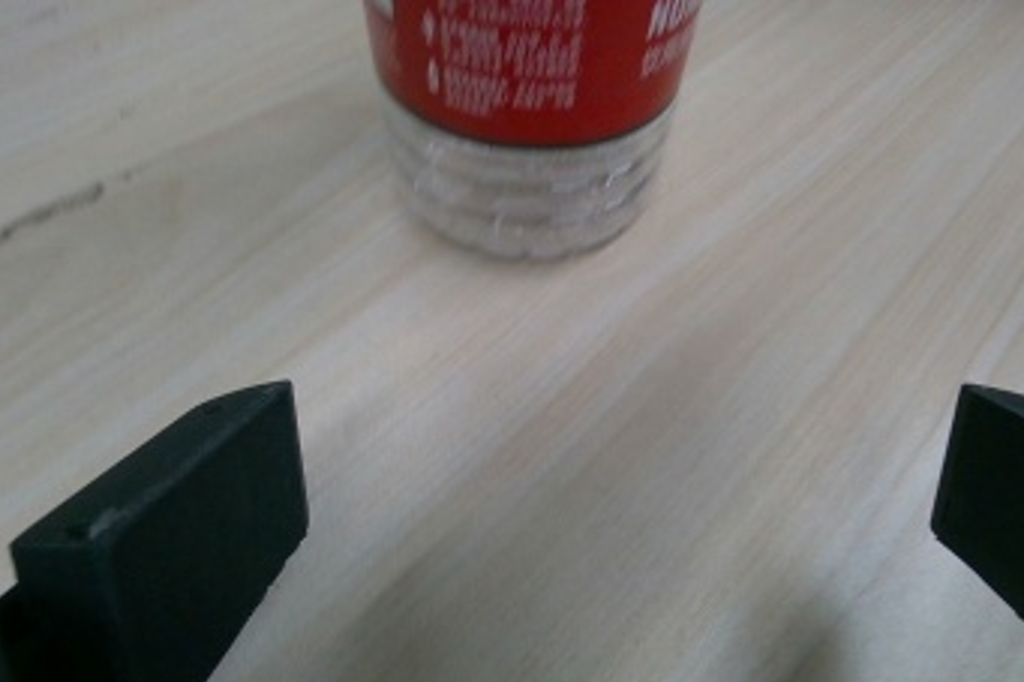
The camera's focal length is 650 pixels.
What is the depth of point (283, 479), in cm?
7.9
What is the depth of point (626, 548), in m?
0.119
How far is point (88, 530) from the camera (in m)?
0.053
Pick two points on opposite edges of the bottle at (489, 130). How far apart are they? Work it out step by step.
Physical span: about 5.6 cm
Endpoints: (391, 130), (668, 130)
Span in the image = 668 - 391 = 277 px
